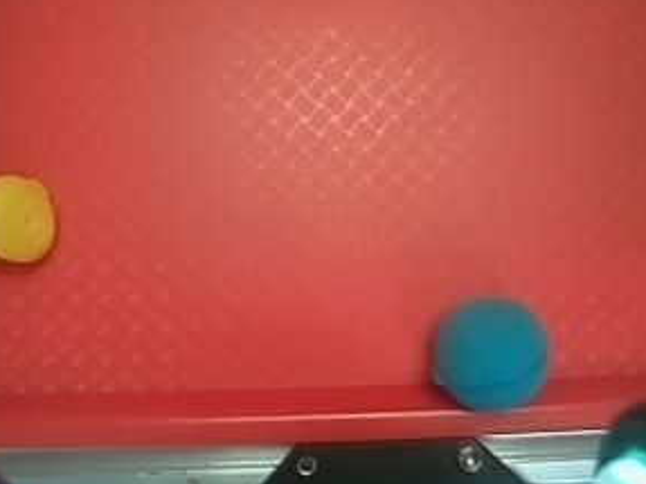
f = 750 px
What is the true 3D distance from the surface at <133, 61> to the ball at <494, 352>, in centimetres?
17.7 cm
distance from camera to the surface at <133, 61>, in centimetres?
29.3 cm
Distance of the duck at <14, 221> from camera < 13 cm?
nope
